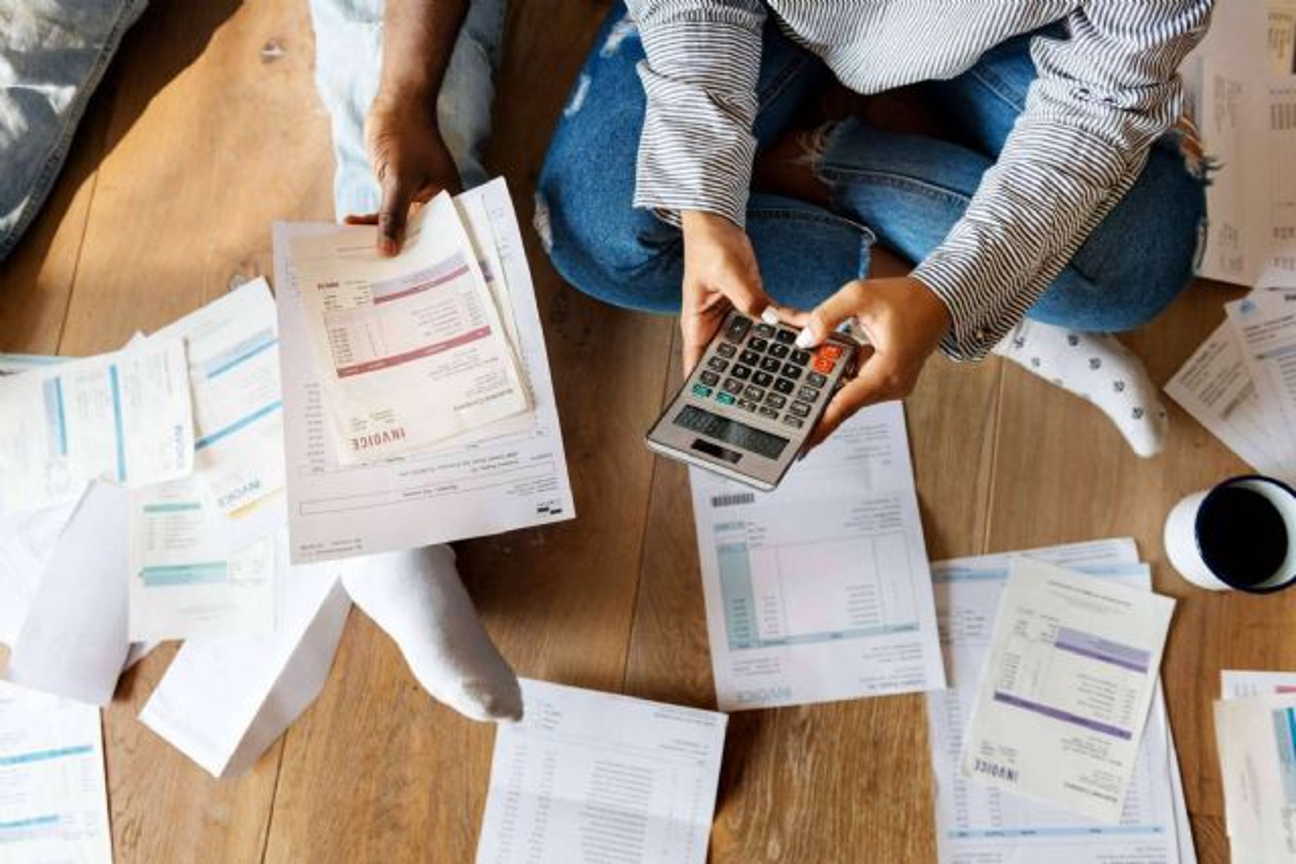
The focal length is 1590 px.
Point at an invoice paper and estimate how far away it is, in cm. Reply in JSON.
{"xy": [434, 476], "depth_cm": 125.5}
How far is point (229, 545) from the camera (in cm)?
138.4
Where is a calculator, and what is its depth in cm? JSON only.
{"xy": [752, 401], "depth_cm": 114.1}
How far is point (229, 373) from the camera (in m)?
1.414
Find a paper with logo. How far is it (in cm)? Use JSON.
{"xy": [406, 336], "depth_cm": 126.4}
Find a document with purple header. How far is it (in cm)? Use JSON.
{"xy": [1066, 688], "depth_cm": 134.3}
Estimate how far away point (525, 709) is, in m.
1.366
